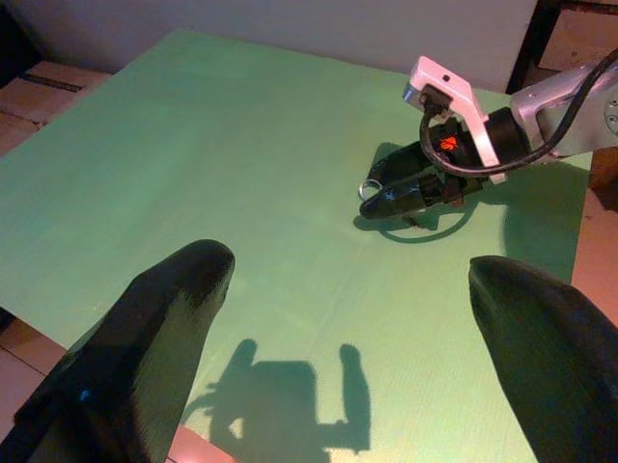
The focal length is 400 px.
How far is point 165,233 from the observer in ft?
1.251

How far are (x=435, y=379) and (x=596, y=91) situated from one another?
0.217 m

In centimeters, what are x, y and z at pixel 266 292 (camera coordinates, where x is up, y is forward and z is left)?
(-5.2, 33.5, 3.9)

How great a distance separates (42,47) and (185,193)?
2.266ft

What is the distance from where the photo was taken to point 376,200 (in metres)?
0.338

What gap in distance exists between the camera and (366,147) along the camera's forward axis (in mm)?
425

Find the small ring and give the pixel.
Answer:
(374, 184)

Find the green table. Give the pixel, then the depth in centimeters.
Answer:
(194,174), 42.5 centimeters

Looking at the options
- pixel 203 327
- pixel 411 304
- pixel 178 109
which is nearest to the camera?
pixel 203 327

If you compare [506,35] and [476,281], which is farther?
[506,35]

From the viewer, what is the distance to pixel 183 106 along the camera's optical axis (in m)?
0.495

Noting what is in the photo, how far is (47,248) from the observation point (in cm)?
38.3

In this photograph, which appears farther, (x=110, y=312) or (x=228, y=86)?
(x=228, y=86)

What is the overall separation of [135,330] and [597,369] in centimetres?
7.3

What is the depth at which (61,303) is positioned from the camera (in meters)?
0.346

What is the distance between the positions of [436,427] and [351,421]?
58mm

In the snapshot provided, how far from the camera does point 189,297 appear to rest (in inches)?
3.03

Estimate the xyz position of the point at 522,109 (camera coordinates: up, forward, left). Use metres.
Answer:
(0.086, 0.269, -0.147)

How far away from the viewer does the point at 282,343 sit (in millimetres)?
308
